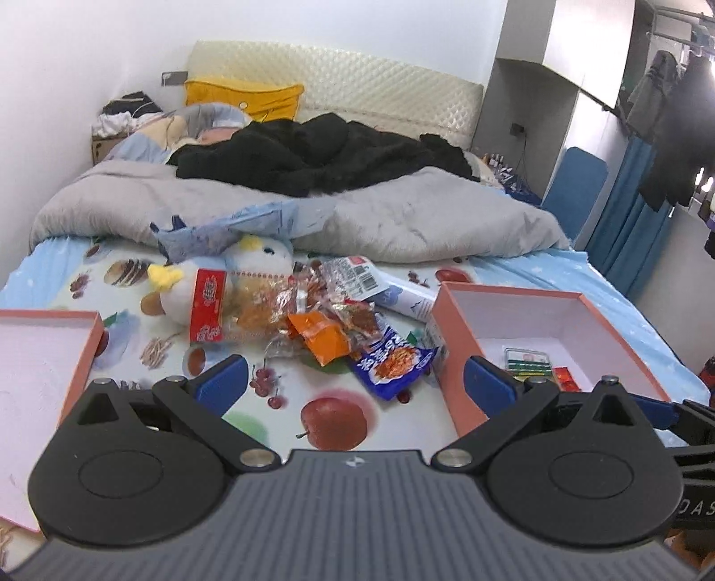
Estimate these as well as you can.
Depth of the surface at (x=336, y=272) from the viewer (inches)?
23.6

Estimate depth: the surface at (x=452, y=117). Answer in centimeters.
191.8

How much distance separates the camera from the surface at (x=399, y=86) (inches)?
69.6

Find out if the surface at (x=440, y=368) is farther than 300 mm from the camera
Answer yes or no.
yes

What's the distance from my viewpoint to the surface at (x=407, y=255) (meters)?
0.728

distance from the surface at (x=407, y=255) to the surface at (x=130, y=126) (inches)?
61.7

